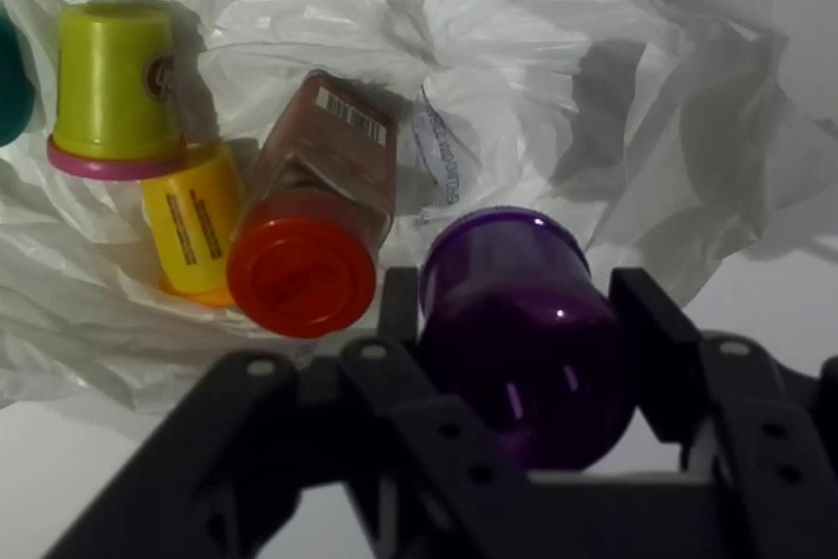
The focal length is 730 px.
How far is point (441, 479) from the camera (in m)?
0.087
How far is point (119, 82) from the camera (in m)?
0.249
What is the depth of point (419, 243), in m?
0.317
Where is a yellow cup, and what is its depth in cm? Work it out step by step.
Location: (192, 196)
Opposite edges: (185, 156), (218, 305)
Size in the image = √((218 - 185)² + (305 - 156)²) = 153 px
Real size ≈ 6.0 cm
Distance from the camera = focal length · real size / size in the image = 730 · 6.0 / 153 = 28.6 cm
